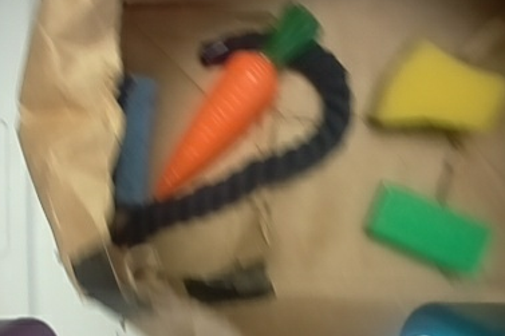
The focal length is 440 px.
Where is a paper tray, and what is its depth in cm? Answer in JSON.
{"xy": [60, 93], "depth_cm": 15.4}
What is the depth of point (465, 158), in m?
0.24
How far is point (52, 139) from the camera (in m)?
0.15
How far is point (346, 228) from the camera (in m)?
0.25
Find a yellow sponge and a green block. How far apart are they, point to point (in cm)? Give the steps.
Yellow sponge: at (440, 91), depth ≈ 21.3 cm
Green block: at (426, 228), depth ≈ 23.5 cm
Difference across the image ≈ 6.9 cm
Depth difference = 23.5 − 21.3 = 2.2 cm
Distance = √(difference across the image² + depth difference²) = √(6.9² + 2.2²) = 7.2 cm
